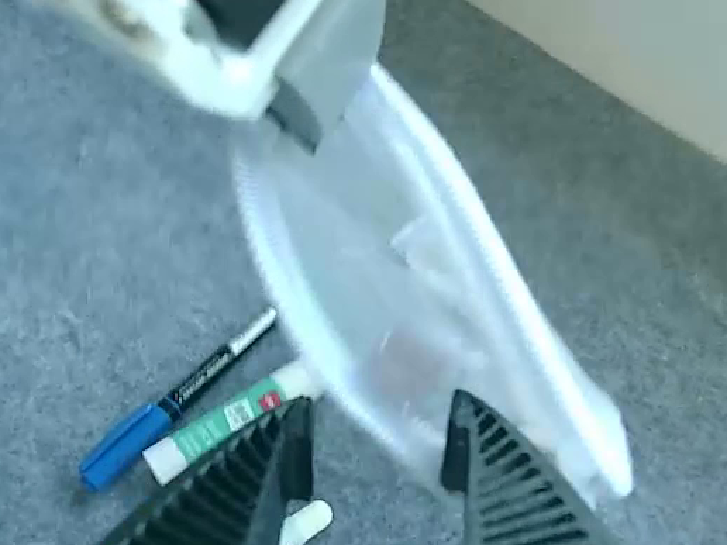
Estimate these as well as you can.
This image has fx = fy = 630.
Range to point (457, 461)? Use cm.
The depth is 11.4 centimetres.
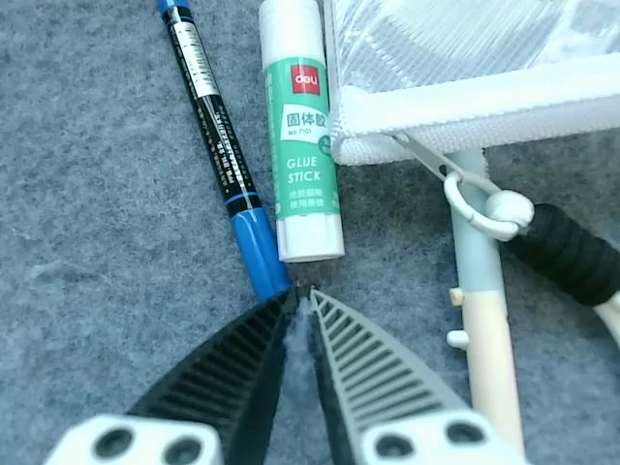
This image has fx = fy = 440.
Range to the green glue stick at (304, 137)? Use cm.
The depth is 12.9 centimetres.
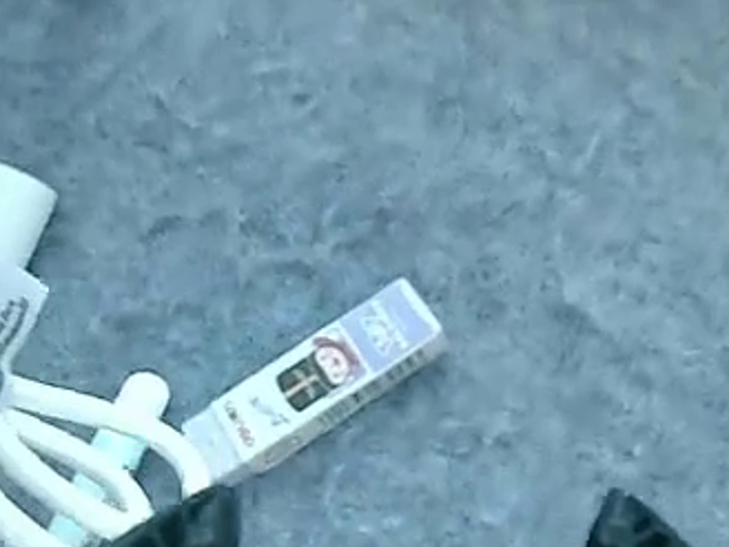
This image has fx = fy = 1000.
Range to point (153, 187)? Use cm.
The depth is 25.3 centimetres.
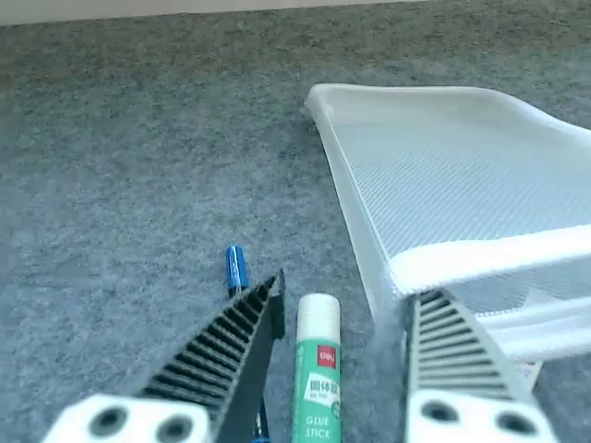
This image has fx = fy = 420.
Range to the blue pen at (235, 268)? Use cm.
The depth is 23.0 centimetres.
